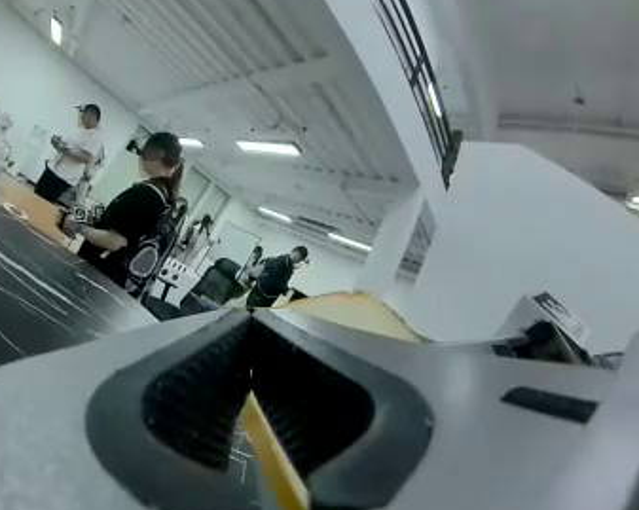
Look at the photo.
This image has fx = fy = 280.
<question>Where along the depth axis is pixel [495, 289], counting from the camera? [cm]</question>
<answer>Looks like 315.1 cm.</answer>
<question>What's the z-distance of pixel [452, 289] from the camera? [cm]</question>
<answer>336.2 cm from the camera.</answer>
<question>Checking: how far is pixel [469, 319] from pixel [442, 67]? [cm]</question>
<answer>Straight line: 365.8 cm.</answer>
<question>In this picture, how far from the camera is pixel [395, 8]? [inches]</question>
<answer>I'd estimate 80.4 in.</answer>
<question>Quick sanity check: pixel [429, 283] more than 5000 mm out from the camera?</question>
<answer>no</answer>
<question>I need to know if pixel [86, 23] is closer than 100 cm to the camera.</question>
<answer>no</answer>
